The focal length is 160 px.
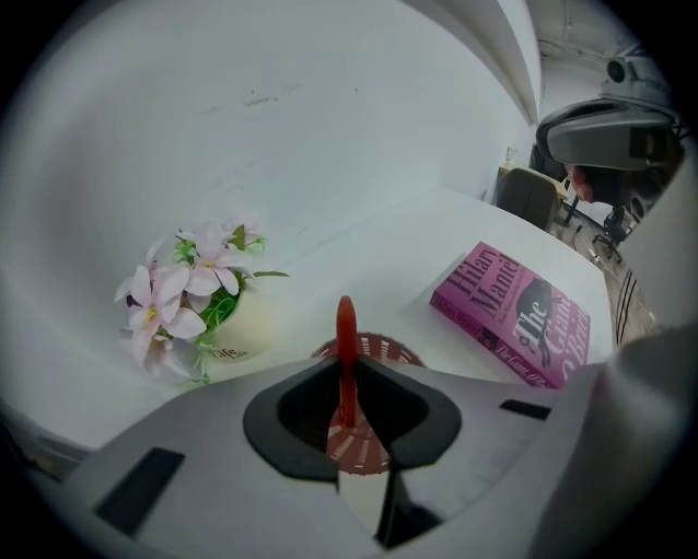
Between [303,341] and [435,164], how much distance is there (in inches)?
24.65

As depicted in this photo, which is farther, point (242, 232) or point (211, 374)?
point (211, 374)

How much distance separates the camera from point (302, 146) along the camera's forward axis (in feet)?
0.74

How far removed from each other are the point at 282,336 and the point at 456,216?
1.559ft

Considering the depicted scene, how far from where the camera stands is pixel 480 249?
229 millimetres

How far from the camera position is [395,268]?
287 mm

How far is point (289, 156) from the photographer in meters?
0.23

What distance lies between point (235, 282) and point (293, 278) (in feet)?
0.62

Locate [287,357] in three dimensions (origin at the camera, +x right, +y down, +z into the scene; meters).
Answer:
(-0.086, 0.108, 0.210)

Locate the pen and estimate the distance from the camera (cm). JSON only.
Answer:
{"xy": [346, 322], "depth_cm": 10.0}

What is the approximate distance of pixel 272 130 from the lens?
0.19 meters

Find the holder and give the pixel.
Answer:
(387,350)

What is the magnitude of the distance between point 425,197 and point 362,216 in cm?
23.6

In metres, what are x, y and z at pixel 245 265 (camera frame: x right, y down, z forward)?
(-0.105, -0.014, 0.151)

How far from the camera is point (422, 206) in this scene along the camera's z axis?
424 mm

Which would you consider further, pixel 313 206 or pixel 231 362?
pixel 313 206

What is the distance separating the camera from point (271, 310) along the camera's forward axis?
250 millimetres

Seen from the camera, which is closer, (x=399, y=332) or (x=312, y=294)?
(x=399, y=332)

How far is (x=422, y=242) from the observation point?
1.053 feet
